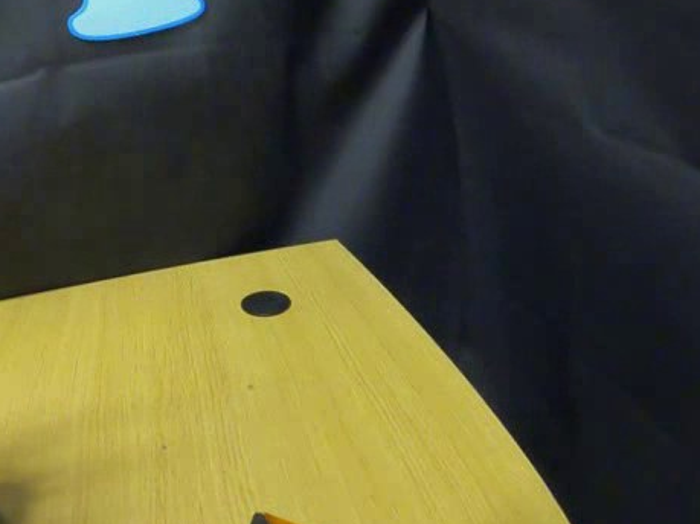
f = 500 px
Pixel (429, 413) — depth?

35.4 cm

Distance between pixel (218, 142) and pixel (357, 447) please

44.2 cm

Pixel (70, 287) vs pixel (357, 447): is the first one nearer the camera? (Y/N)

N

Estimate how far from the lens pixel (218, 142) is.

58.5 cm

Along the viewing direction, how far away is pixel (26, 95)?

45.6 cm

